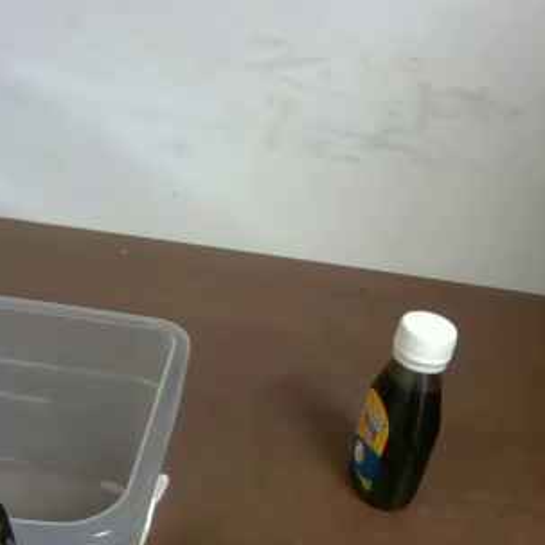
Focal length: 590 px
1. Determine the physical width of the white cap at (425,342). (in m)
Looks like 0.030 meters.
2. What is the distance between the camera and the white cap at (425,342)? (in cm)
Depth: 29.2 centimeters.
